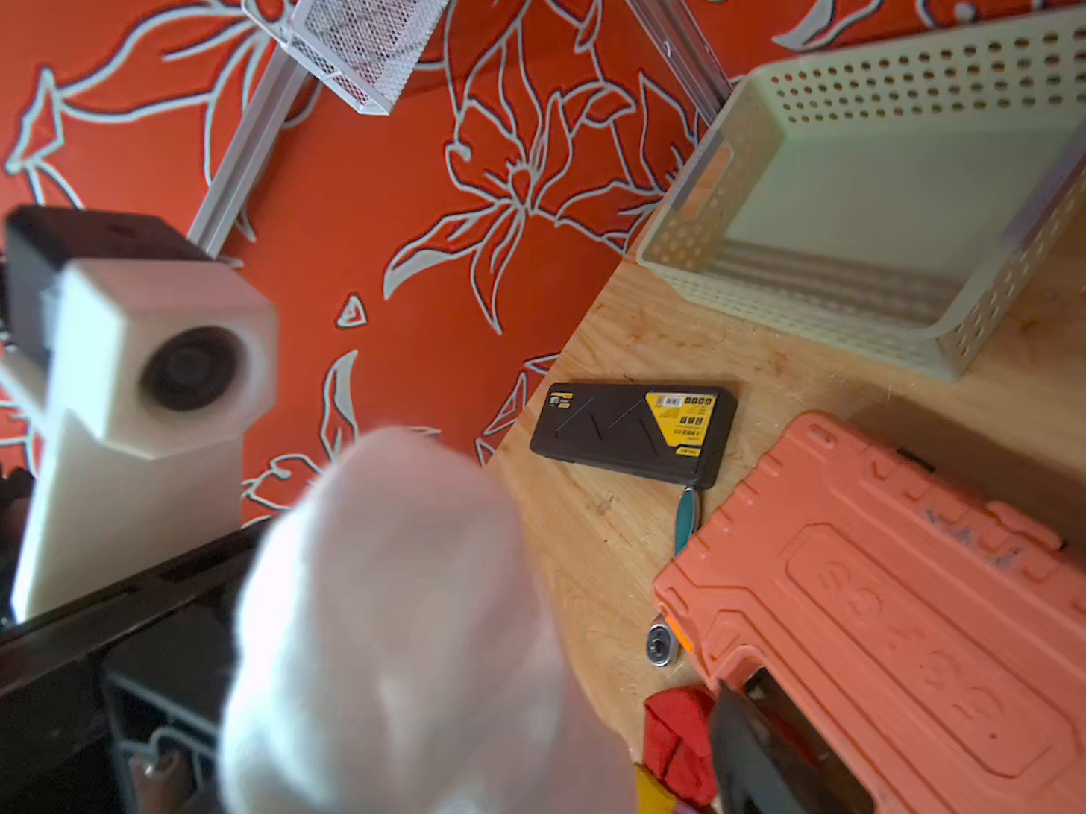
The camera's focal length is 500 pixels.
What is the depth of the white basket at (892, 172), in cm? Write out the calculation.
True span: about 25.8 cm
Opposite edges: (799, 57), (1055, 238)
Apparent span = sqrt((1055 - 799)^2 + (238 - 57)^2) = 314 px
Depth = focal length * true span / apparent span = 500 * 25.8 / 314 = 41.1 cm
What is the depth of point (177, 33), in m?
0.452
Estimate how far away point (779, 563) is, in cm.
34.1
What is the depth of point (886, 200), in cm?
43.2
